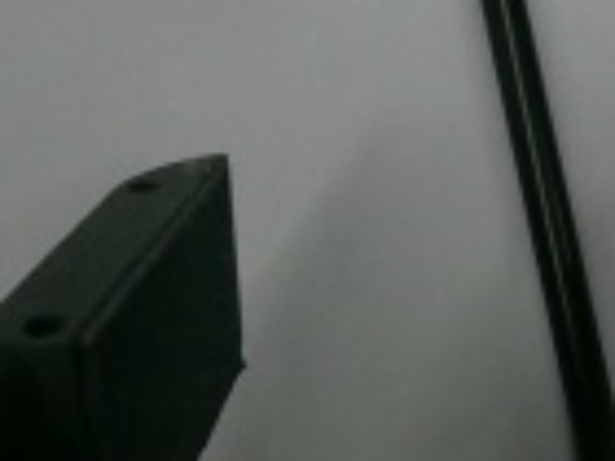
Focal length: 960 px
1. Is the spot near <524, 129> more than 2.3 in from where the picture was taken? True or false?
True.
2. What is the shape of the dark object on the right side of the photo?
It is long, thin and straight, like a rod or cable.
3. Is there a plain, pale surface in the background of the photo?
Yes, there is.
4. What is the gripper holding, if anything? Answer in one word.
Nothing
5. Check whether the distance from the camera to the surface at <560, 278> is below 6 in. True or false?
True.
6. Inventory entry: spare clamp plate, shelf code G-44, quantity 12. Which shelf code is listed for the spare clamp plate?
The spare clamp plate is listed under shelf code G-44.
